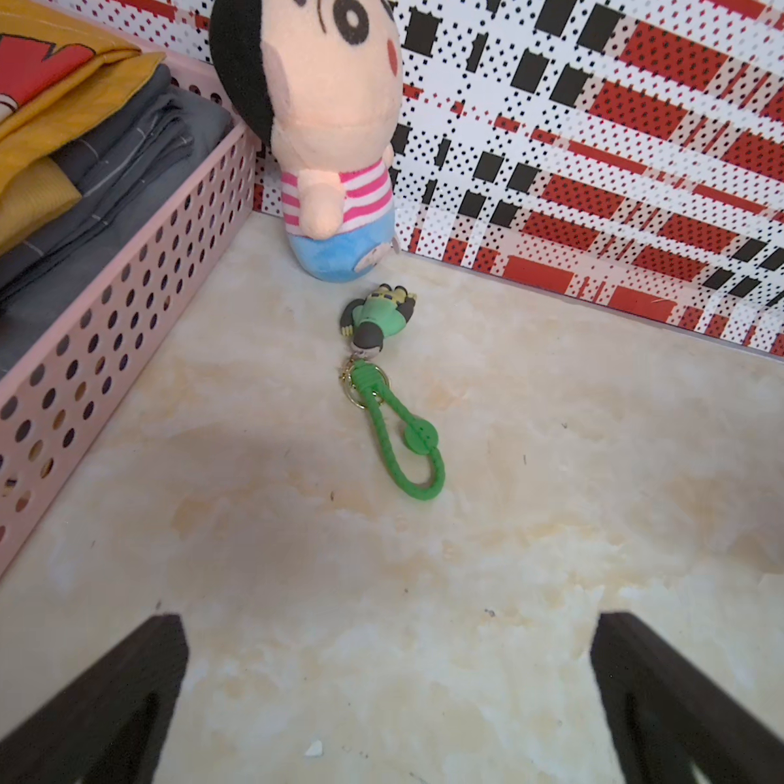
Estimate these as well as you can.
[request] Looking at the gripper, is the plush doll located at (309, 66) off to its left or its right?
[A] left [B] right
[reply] [A]
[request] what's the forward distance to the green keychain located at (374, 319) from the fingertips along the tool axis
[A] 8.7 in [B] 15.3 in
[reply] [A]
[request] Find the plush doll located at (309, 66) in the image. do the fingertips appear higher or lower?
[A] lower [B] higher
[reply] [A]
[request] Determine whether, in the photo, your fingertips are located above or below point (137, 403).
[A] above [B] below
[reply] [B]
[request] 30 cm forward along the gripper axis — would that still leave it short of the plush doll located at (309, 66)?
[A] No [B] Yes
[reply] [A]
